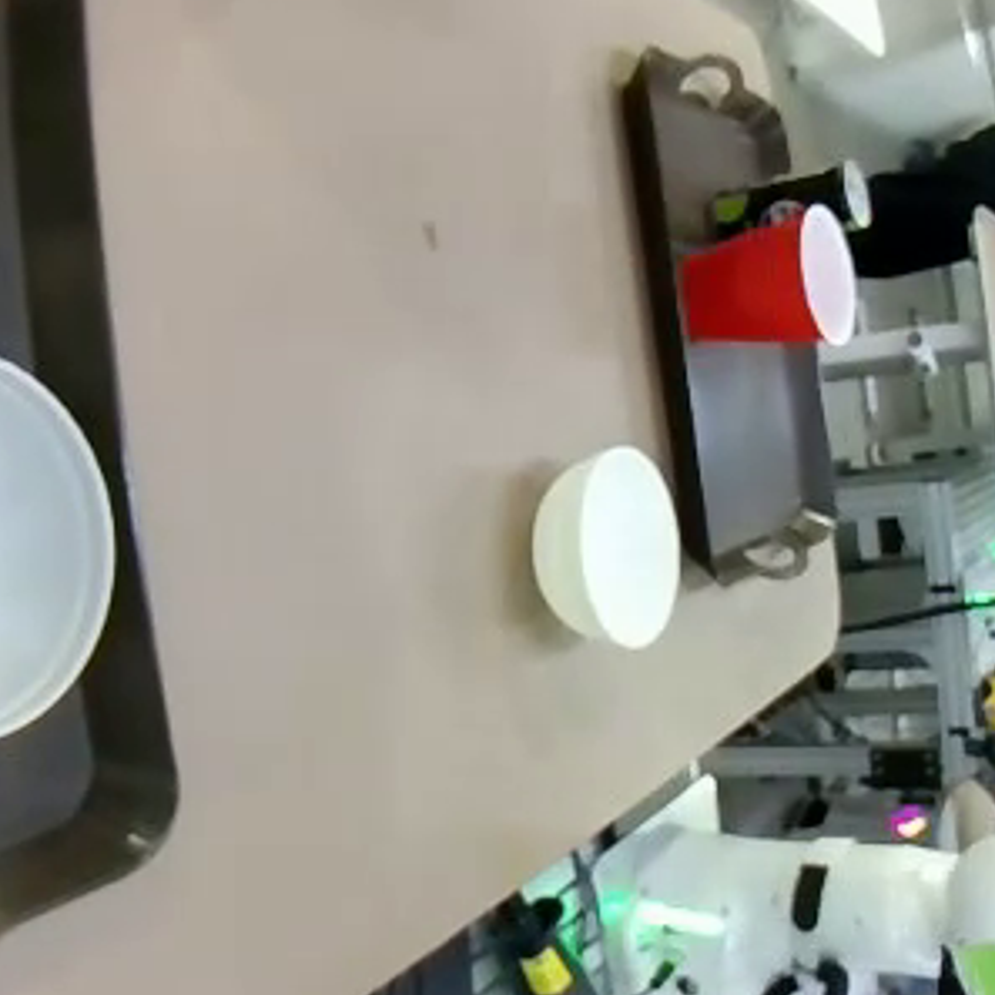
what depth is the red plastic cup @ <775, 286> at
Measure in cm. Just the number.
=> 80.2
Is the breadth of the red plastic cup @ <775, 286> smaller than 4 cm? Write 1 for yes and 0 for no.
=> 0
